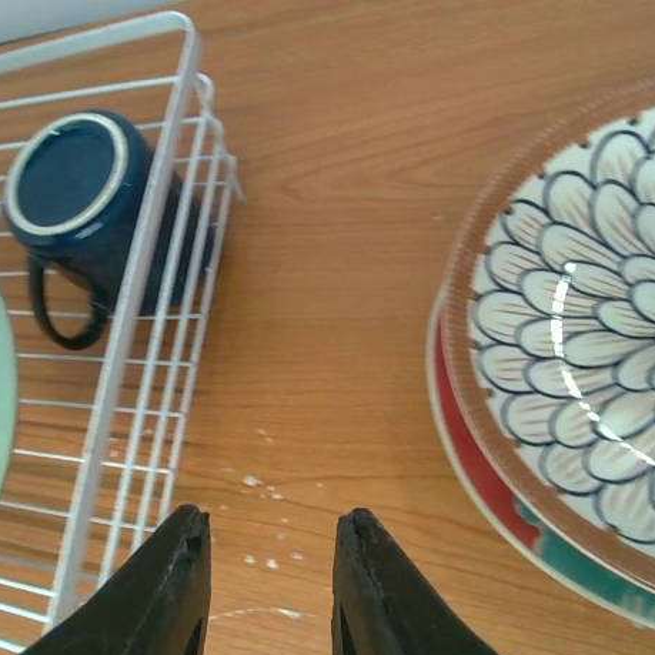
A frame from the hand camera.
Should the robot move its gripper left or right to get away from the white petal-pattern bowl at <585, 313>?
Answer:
left
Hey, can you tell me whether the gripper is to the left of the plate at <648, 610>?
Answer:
yes
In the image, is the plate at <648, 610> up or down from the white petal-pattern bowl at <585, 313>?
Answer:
down
